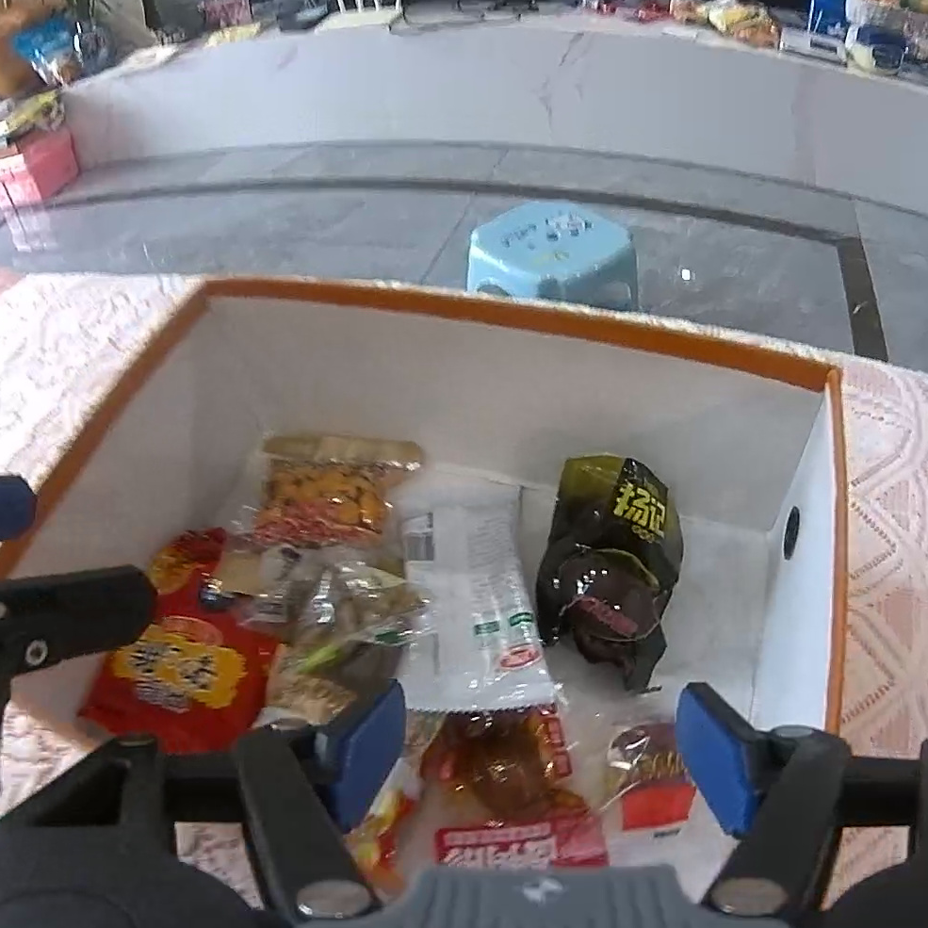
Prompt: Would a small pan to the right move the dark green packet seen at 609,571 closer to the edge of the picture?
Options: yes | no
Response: no

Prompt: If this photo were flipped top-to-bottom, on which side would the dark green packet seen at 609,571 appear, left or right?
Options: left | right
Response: right

